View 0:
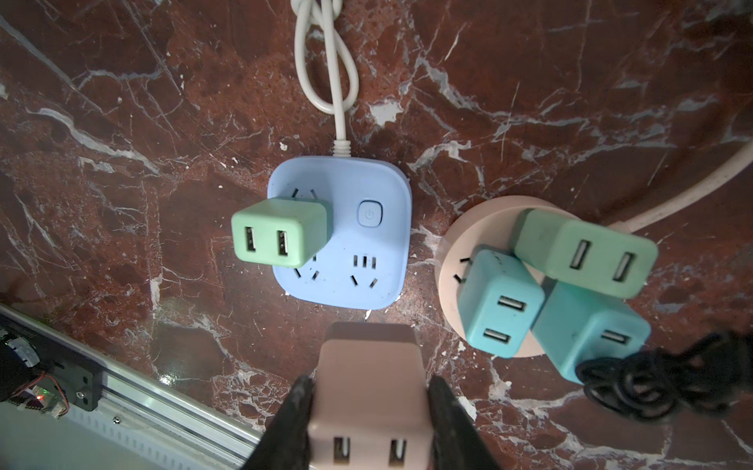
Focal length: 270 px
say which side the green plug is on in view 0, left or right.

right

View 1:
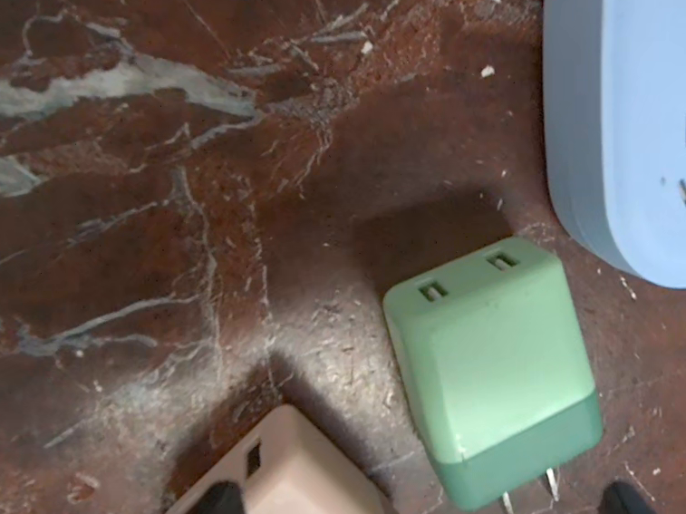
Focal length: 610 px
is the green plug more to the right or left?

right

